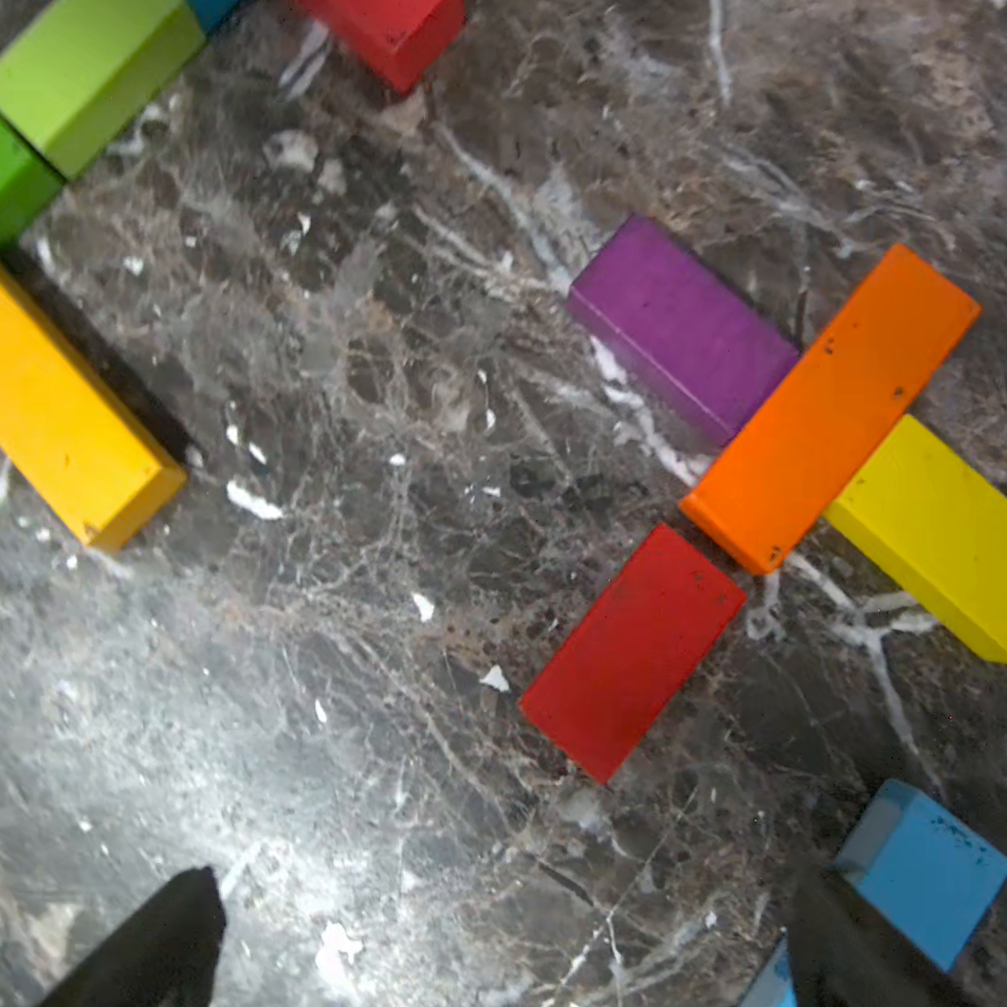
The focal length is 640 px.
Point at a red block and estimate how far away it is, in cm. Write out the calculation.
Location: (629, 652)
Edges: (558, 748), (706, 557)
Apparent span = √((706 - 558)² + (748 - 557)²) = 242 px
Actual span ≈ 6.0 cm
Distance from the camera = focal length × actual span / apparent span = 640 × 6.0 / 242 = 15.9 cm
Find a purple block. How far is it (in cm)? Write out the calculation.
Location: (678, 328)
Edges: (595, 256), (764, 401)
Apparent span = √((764 - 595)² + (401 - 256)²) = 223 px
Actual span ≈ 5.9 cm
Distance from the camera = focal length × actual span / apparent span = 640 × 5.9 / 223 = 16.9 cm
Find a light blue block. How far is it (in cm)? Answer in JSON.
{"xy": [920, 869], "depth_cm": 15.9}
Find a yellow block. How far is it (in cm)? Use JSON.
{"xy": [958, 534], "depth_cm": 16.6}
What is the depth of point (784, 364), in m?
0.172
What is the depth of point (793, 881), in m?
0.174
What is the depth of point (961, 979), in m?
0.169
